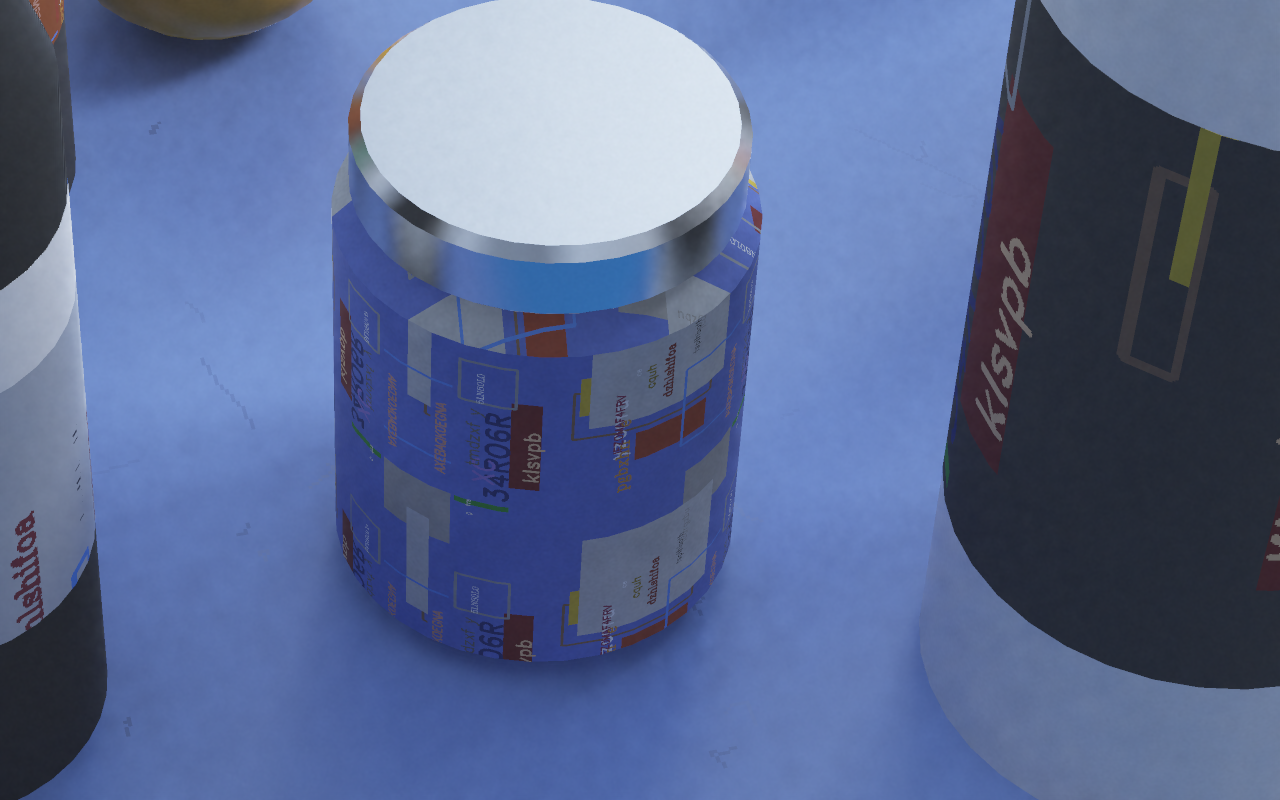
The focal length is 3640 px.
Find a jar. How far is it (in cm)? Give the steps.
Location: (541, 326)
Opposite edges: (333, 331), (750, 331)
Apparent span = 750 - 333 = 417 px
Real span ≈ 7.0 cm
Distance = focal length · real span / apparent span = 3640 · 7.0 / 417 = 61.1 cm
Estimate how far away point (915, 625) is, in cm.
65.7
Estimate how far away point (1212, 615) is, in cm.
58.4
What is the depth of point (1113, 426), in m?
0.56
